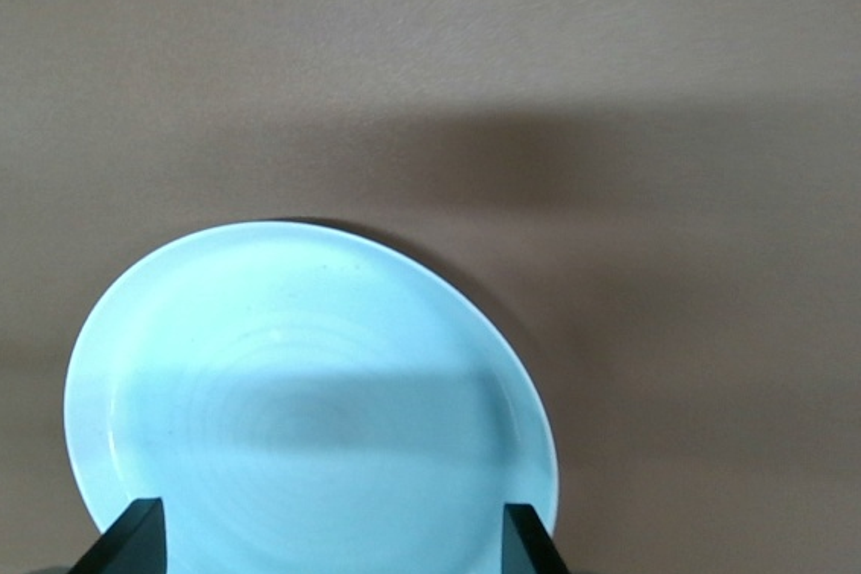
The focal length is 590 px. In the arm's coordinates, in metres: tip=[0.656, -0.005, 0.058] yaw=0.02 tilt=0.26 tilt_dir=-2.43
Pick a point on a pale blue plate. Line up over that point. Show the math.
Pale blue plate: pixel (332, 424)
Where the gripper would land: (379, 420)
Gap right in the image ≈ -0.019 m
Gap up in the image ≈ -0.004 m
Image right, in the arm's axes = (cos(yaw), sin(yaw)) = (cos(0.02), sin(0.02)) = (1.000, 0.020)
Image up, in the arm's axes = (-sin(yaw), cos(yaw)) = (-0.020, 1.000)
Move = gap right × image right + gap up × image up = -0.019 × (1.000, 0.020) + (-0.004) × (-0.020, 1.000) = (-0.019, -0.004) m
Goal = tip + move = (0.656, -0.005) + (-0.019, -0.004) = (0.637, -0.009) m
Distance to move = √((-0.019)² + (-0.004)²) = 0.019 m
Lined up already (within 0.02 m)? 0.019 < 0.02, so yes
